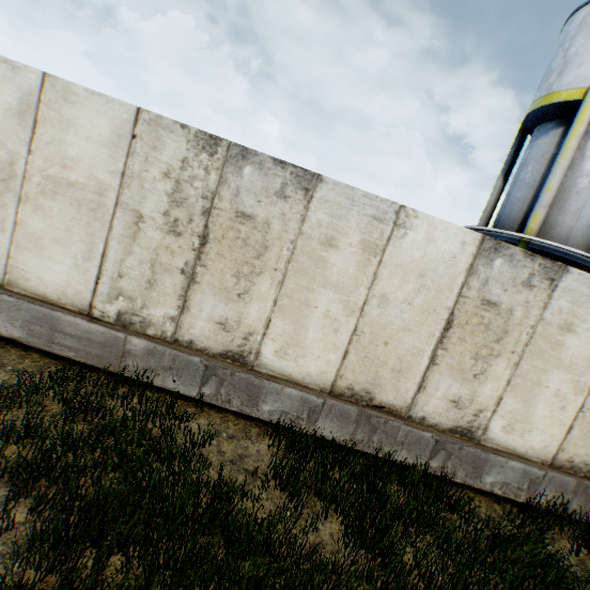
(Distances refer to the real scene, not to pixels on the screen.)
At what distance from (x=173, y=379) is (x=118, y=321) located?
1165 millimetres

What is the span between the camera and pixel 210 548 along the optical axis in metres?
2.91

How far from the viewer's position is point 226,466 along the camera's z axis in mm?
4281

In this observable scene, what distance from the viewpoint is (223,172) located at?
461 cm

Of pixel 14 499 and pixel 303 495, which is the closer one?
pixel 14 499

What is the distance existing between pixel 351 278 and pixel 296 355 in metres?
1.38

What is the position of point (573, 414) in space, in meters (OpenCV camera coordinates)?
(4.27, 1.82, 5.08)

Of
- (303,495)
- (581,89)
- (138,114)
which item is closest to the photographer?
(303,495)

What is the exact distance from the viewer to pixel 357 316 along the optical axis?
491 cm

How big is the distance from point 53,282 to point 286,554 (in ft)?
15.0

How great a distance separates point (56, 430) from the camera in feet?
11.9

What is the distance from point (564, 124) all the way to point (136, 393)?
14.0 m

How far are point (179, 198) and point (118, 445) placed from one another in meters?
3.10

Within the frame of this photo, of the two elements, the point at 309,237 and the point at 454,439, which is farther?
the point at 454,439

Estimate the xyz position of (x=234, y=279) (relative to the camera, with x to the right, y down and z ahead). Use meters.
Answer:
(-0.85, -0.22, 4.87)

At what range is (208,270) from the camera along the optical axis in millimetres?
4862

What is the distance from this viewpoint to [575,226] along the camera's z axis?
10.5 meters

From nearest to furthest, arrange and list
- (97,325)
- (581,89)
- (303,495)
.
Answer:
(303,495), (97,325), (581,89)

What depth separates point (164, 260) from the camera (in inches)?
191

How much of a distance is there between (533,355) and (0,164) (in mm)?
7895

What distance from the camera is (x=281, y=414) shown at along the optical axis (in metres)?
5.19

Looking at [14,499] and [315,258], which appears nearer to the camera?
[14,499]

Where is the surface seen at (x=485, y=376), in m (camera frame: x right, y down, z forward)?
(2.86, 1.22, 5.02)
